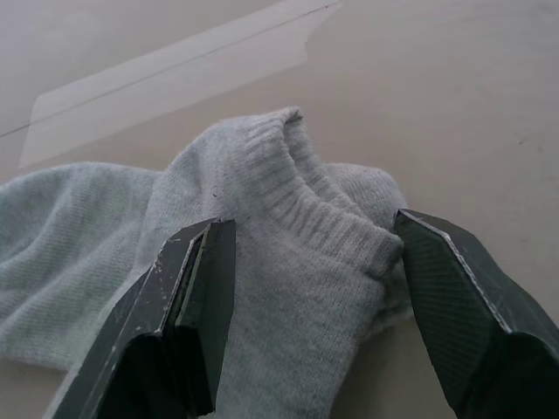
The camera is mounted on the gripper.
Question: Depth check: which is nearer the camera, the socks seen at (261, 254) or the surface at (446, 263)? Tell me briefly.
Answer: Looks like the surface at (446, 263).

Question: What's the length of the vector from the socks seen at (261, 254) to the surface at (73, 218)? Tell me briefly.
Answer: Around 2.9 inches, point to point.

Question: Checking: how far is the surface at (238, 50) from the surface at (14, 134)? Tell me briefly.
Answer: I get 5.6 inches.

